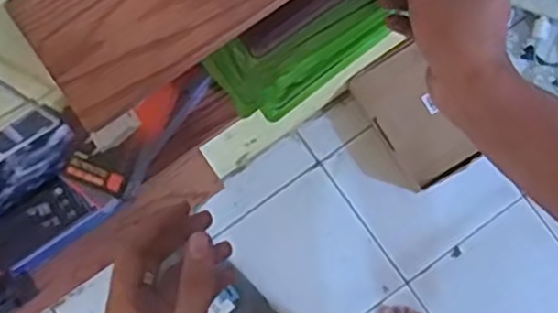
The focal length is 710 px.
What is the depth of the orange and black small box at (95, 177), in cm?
57.4
